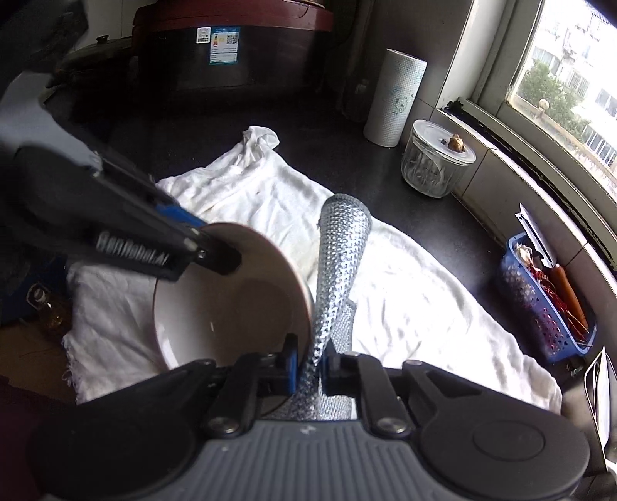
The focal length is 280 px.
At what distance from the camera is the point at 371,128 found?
1.514 ft

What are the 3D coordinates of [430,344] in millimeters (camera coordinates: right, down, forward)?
(109, 64, 237)

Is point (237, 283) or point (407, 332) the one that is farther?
point (407, 332)

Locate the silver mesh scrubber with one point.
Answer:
(339,262)

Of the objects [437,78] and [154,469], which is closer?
[154,469]

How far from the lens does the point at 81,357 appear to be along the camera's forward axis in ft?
0.56

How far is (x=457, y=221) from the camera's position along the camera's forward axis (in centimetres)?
36.8

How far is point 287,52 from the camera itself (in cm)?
38.5

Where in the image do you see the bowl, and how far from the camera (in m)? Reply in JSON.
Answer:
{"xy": [231, 305], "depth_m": 0.169}

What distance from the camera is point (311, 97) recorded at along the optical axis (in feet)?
1.68

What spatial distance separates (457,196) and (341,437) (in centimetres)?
45.3

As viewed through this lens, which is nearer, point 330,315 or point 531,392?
point 330,315

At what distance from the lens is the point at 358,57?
46.2cm

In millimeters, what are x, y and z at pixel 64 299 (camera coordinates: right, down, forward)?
(-235, 26, 204)

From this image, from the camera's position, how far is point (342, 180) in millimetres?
371

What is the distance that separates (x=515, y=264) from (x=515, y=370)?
0.376 ft

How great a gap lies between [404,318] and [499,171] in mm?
285

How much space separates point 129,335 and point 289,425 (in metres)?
0.20

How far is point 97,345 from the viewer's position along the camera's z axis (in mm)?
182
